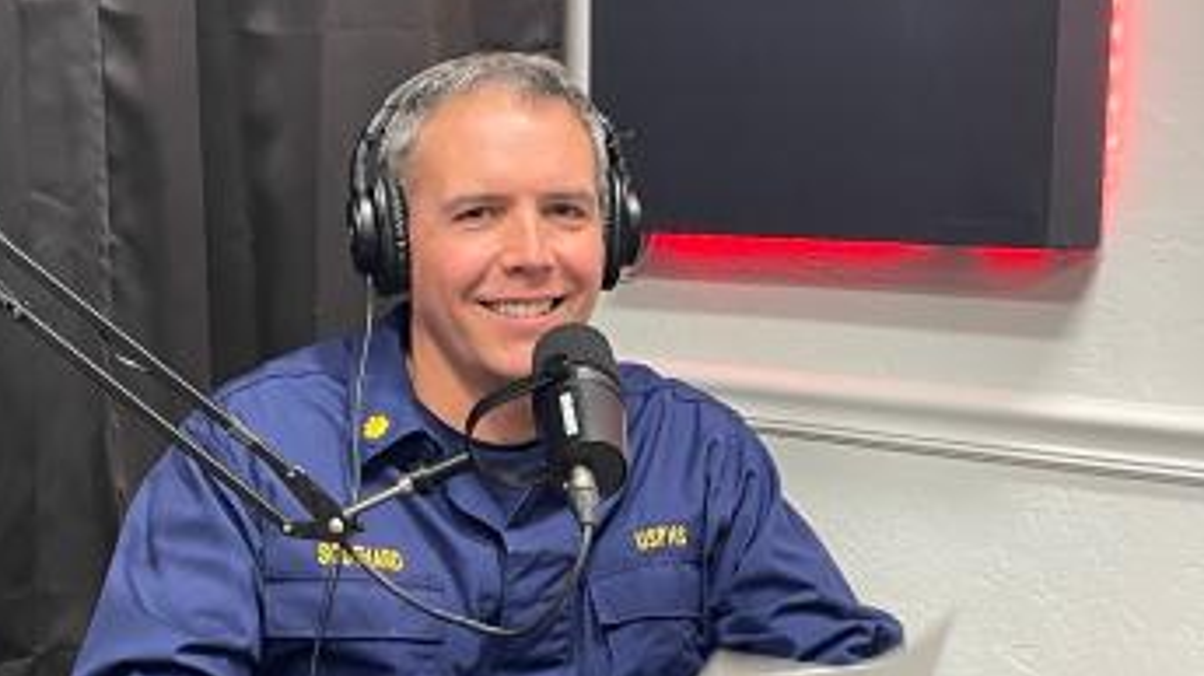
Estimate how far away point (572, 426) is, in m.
1.48
